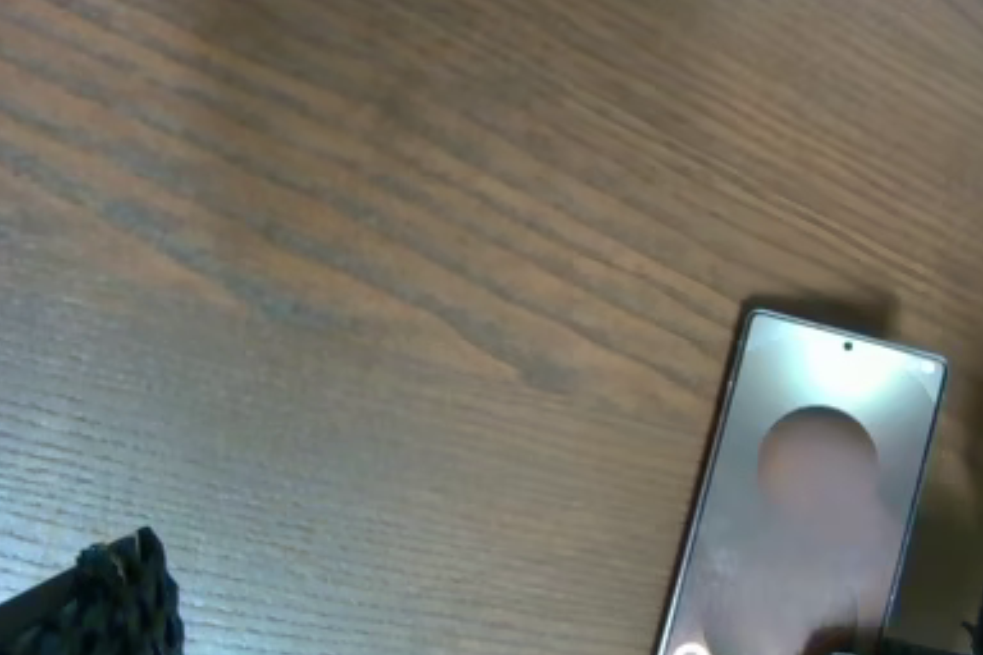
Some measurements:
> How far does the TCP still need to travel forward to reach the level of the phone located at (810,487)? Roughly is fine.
0.19 meters ahead.
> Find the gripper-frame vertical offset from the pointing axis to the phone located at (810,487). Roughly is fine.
Move the gripper 0.13 meters down.
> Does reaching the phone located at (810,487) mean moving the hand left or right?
Easy: right.
